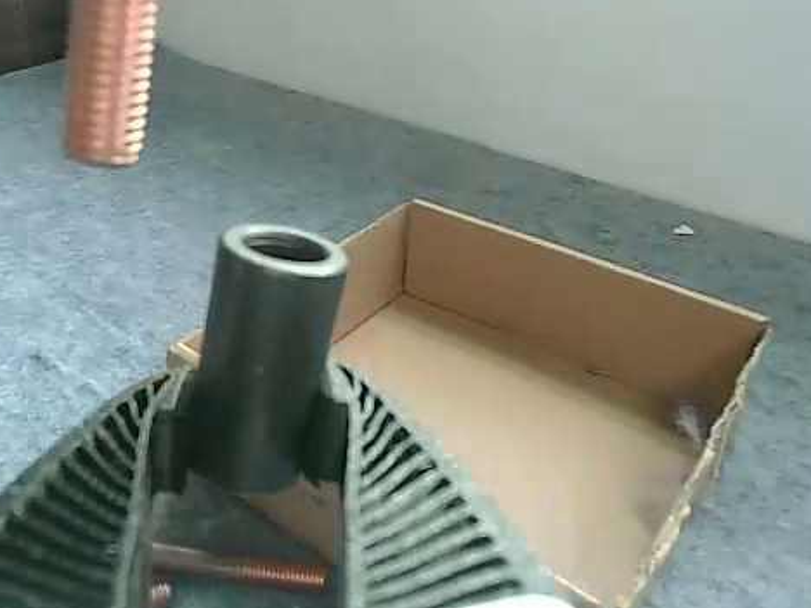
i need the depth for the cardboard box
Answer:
Roughly 34.0 centimeters.
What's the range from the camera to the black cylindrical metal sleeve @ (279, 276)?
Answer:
Roughly 10.4 centimeters.
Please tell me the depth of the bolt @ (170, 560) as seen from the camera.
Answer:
Roughly 24.6 centimeters.
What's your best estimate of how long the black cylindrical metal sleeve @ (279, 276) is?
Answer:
Roughly 3.9 centimeters.
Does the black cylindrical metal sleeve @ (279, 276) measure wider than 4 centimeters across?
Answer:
No.
